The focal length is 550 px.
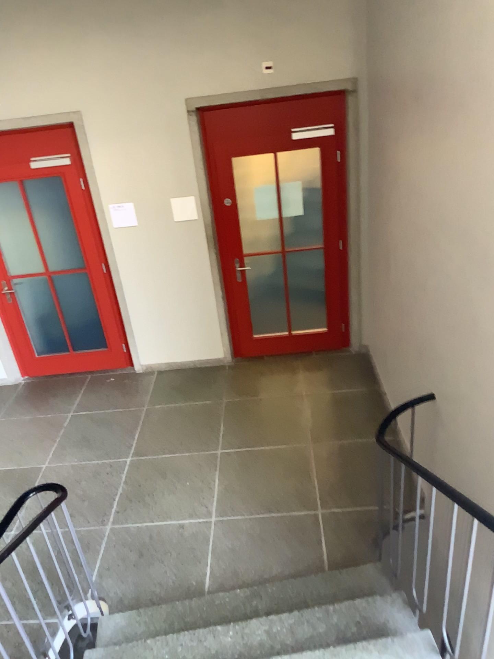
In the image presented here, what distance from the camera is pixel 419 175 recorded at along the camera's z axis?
9.91 feet

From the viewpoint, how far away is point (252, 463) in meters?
4.17

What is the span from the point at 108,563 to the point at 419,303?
2.52m

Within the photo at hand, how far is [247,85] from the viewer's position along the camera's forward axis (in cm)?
426

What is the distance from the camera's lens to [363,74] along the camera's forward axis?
165 inches

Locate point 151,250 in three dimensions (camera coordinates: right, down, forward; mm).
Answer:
(-872, -705, 4949)

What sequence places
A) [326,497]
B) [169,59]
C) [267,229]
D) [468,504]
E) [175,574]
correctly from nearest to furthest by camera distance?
[468,504] < [175,574] < [326,497] < [169,59] < [267,229]

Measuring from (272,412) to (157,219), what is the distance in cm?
198

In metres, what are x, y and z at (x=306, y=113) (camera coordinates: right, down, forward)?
(0.47, -1.74, 4.44)

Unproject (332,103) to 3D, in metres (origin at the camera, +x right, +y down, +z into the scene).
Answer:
(0.67, -1.80, 4.39)

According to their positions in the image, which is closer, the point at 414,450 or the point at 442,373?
the point at 442,373

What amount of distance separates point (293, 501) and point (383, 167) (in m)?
2.44

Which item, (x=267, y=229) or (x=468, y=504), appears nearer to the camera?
(x=468, y=504)

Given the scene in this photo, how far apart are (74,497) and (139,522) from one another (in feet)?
1.89

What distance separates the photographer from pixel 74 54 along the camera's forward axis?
4.20 m

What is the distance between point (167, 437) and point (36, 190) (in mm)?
2435

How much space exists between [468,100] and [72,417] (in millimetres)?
4099

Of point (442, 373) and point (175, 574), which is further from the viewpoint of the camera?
point (175, 574)

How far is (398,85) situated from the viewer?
3270 millimetres

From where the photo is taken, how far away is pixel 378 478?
3.44 m

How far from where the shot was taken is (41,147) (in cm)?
459

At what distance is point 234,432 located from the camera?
14.9 ft

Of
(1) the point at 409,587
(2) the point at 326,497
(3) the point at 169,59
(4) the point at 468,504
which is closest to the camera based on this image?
(4) the point at 468,504
